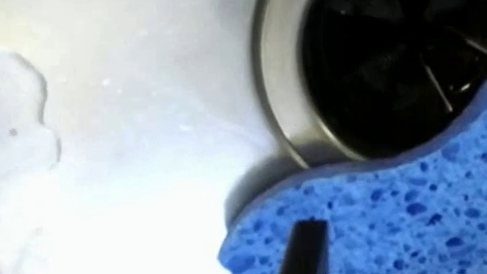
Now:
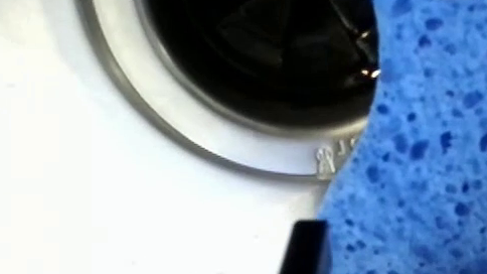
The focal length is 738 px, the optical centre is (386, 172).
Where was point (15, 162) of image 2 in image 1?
[182, 191]
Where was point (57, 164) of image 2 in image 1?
[216, 193]
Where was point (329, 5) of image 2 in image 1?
[424, 69]
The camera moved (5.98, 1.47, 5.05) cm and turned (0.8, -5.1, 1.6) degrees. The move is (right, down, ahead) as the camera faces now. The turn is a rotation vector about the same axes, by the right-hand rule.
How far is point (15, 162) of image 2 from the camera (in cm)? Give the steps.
Match in image 1: (182, 191)
Lens distortion: small
Without the rotation = (182, 191) rotated by (-0.8, 5.1, -1.6) degrees = (252, 206)
Disparity in x = 252 - 15 = 237 px
Pixels from centre = 252 - 386 = -134 px
Depth = (focal length * move right - pixels from centre * move ahead) / disparity = (738 * 5.98 - (-134) * 5.05) / 237 = (4413.24 - (-676.7)) / 237 = 5089.94 / 237 = 21.5 cm
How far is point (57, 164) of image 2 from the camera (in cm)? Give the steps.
Match in image 1: (216, 193)
Lens distortion: small
Without the rotation = (216, 193) rotated by (-0.8, 5.1, -1.6) degrees = (285, 207)
Disparity in x = 285 - 57 = 228 px
Pixels from centre = 285 - 386 = -101 px
Depth = (focal length * move right - pixels from centre * move ahead) / disparity = (738 * 5.98 - (-101) * 5.05) / 228 = (4413.24 - (-510.05)) / 228 = 4923.29 / 228 = 21.6 cm
